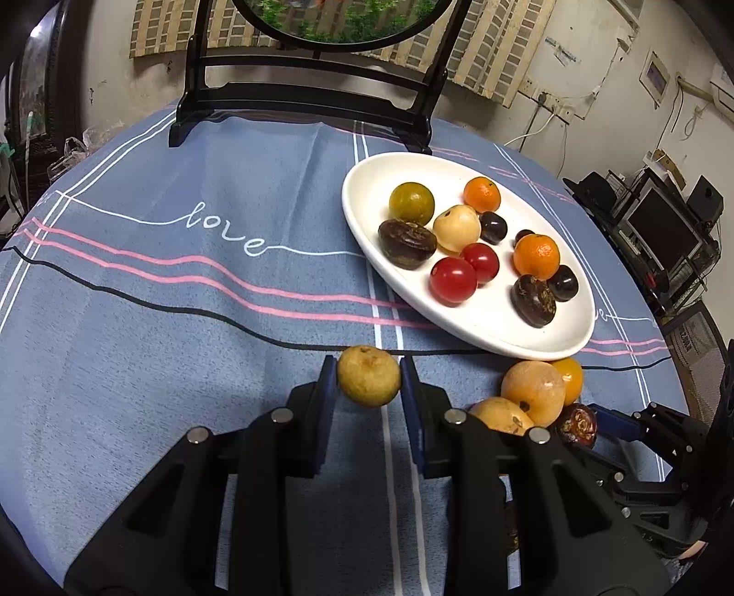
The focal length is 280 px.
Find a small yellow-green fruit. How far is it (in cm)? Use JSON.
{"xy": [368, 376], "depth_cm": 10.9}
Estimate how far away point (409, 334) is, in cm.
17.0
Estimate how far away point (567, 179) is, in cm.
101.7
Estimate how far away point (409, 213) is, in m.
0.21
